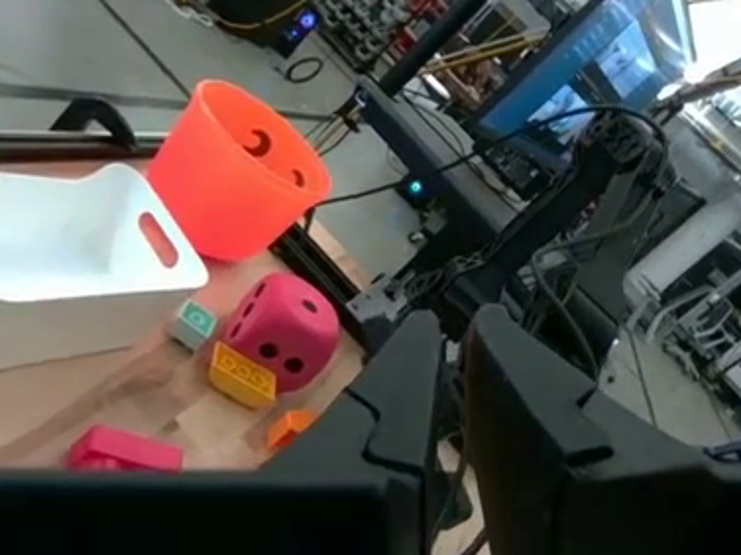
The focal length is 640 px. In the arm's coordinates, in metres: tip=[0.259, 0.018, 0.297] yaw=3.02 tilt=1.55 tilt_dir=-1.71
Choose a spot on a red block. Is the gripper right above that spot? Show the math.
Red block: at (107, 449)
Going straight down, the gripper lands: below the picture
Error right in the picture: about 0.008 m
Error up in the picture: about 0.215 m
Picture right, in the arm's axes = (cos(yaw), sin(yaw)) = (cos(3.02), sin(3.02)) = (-0.993, 0.121)
Picture up, in the arm's axes = (-sin(yaw), cos(yaw)) = (-0.121, -0.993)
Move = error right * picture right + error up * picture up = 0.008 * (-0.993, 0.121) + 0.215 * (-0.121, -0.993) = (-0.034, -0.213) m
Goal = tip + move = (0.259, 0.018) + (-0.034, -0.213) = (0.225, -0.195) m
Distance to move = sqrt((-0.034)^2 + (-0.213)^2) = 0.216 m
Lined up (within 0.02 m)? 0.216 >= 0.02, so no
